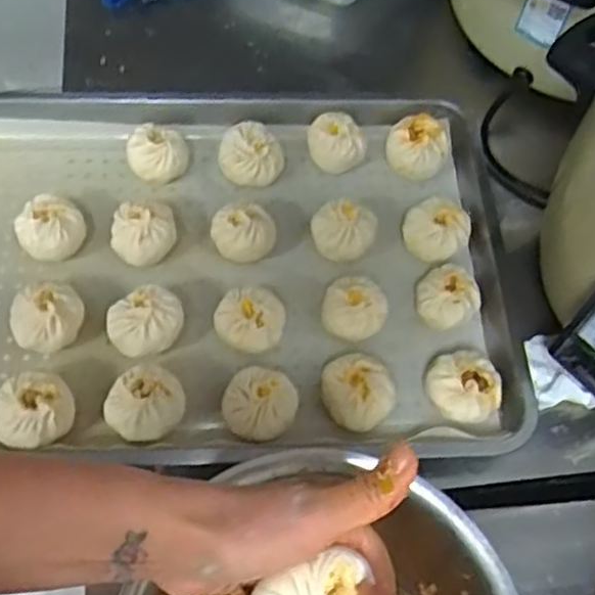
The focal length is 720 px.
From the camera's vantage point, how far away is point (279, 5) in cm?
87.5

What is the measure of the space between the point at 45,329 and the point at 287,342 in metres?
0.21

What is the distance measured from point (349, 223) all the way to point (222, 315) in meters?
0.15

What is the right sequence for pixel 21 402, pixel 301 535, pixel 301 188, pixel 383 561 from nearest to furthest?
pixel 301 535, pixel 383 561, pixel 21 402, pixel 301 188

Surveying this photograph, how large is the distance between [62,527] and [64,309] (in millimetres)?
331

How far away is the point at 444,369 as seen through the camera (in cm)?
61.1

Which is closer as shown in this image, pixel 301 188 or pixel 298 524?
pixel 298 524

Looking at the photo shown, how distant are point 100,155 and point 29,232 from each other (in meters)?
0.13

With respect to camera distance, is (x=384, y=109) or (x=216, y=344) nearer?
(x=216, y=344)

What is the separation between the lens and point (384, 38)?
1.01m

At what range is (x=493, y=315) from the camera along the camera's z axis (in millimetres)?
675

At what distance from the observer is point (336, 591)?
34.2 centimetres

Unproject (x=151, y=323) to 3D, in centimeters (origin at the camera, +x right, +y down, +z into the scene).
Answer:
(-12.6, 2.3, 62.1)

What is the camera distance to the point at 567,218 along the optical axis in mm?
643

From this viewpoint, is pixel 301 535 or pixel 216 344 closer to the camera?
pixel 301 535

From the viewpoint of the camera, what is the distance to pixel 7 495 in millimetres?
323

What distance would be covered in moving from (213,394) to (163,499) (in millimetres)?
317

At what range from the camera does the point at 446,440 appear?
23.16 inches

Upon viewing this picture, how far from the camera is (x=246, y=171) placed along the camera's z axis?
717 mm

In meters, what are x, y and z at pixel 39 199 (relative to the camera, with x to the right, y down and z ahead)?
(-0.243, -0.092, 0.674)

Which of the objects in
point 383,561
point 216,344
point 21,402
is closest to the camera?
point 383,561

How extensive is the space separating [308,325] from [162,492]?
13.87 inches

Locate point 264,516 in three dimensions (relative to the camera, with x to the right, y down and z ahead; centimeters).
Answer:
(-1.5, 10.0, 32.6)
